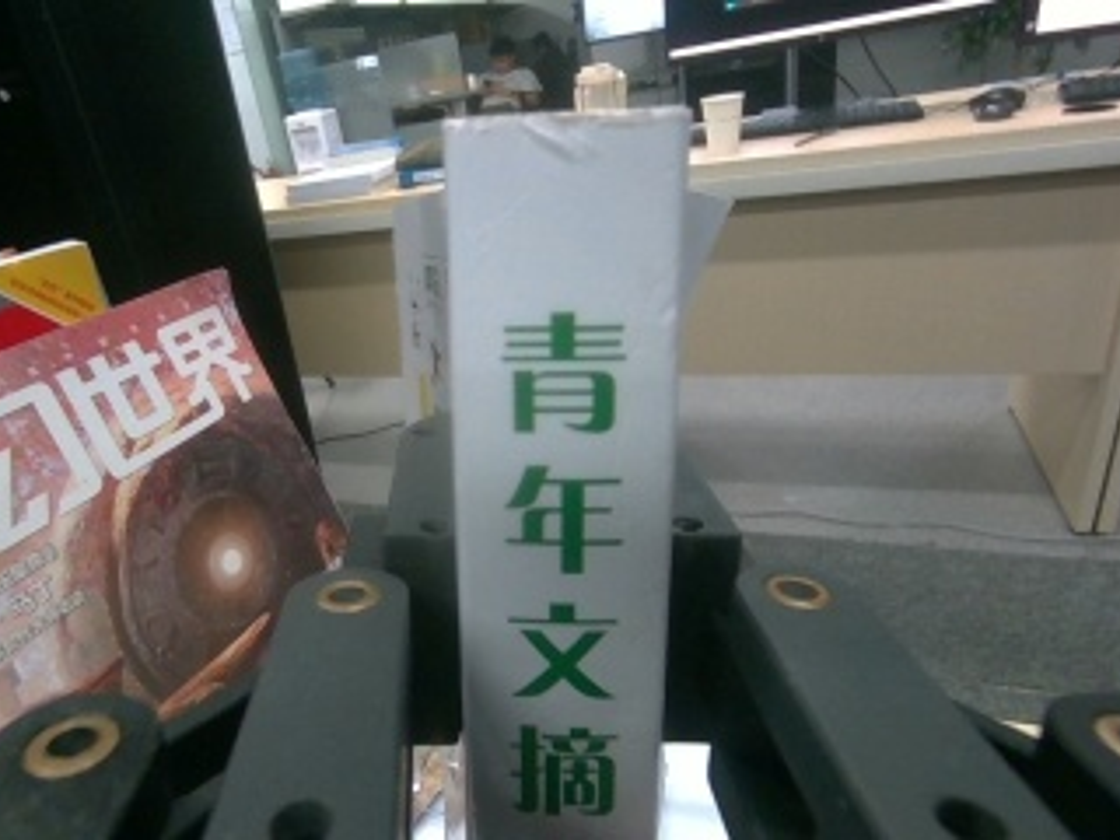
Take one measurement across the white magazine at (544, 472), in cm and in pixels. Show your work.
Actual size ≈ 1.9 cm
Opposite edges: (456, 469), (673, 477)
Apparent size = sqrt((673 - 456)^2 + (477 - 469)^2) = 217 px
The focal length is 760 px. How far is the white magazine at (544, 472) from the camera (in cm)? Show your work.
Depth = focal length * actual size / apparent size = 760 * 1.9 / 217 = 6.7 cm
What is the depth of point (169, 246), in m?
1.307
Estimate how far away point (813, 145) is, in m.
1.318
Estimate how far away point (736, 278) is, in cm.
139.7
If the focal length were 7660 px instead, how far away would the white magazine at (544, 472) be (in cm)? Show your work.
Depth = focal length * actual size / apparent size = 7660 * 1.9 / 217 = 67.1 cm
